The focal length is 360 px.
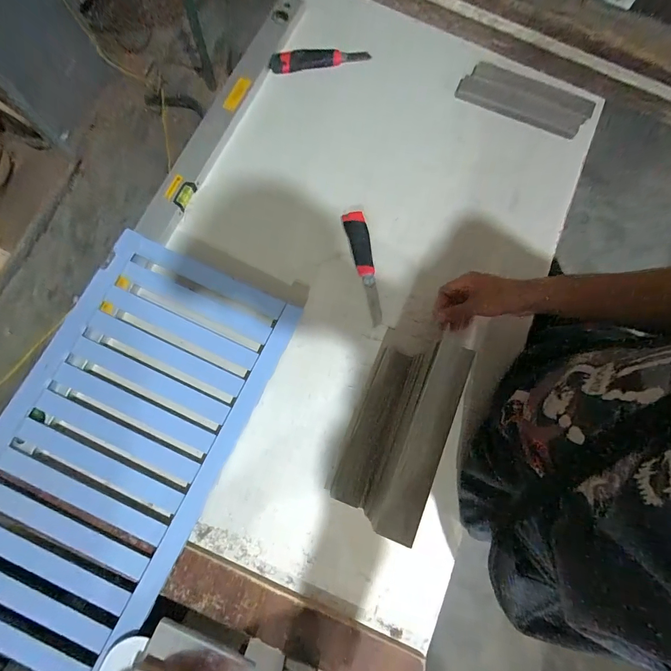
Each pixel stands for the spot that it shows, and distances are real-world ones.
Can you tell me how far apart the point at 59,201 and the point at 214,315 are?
1.519m

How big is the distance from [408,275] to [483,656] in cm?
135.6

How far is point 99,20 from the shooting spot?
58.13 inches

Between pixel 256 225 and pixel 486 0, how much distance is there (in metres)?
0.622

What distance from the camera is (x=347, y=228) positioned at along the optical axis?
645mm

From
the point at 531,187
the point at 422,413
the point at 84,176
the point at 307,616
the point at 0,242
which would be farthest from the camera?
the point at 84,176

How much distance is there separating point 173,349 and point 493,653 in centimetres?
144.6

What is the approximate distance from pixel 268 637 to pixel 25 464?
1.405ft

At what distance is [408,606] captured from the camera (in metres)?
0.504

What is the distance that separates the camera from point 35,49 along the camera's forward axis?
1.353 meters

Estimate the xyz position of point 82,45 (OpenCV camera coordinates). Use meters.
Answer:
(-0.987, -1.120, 1.431)

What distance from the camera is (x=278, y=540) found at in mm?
522

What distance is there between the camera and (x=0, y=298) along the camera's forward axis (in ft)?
4.728

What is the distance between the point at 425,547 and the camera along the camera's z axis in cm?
53.6

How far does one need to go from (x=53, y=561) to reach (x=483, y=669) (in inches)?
54.92

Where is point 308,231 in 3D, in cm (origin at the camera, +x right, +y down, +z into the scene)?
(-5.1, -18.7, 65.8)

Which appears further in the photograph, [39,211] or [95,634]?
[39,211]

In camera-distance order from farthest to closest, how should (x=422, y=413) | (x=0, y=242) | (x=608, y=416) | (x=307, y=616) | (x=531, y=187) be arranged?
(x=0, y=242) → (x=531, y=187) → (x=307, y=616) → (x=422, y=413) → (x=608, y=416)

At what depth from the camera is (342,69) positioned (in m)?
0.754

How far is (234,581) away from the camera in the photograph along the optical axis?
1.621ft

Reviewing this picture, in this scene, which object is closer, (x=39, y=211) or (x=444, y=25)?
(x=444, y=25)

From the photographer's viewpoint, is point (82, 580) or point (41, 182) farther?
point (41, 182)

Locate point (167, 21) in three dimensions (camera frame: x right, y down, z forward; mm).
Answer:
(-660, -1224, 1453)
